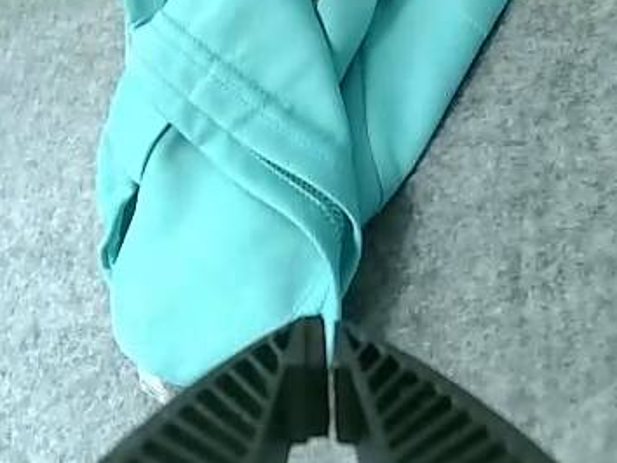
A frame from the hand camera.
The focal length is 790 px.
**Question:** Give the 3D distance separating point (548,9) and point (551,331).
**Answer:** About 10.6 centimetres apart.

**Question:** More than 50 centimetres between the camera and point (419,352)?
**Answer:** no

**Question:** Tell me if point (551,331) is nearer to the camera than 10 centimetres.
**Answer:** no

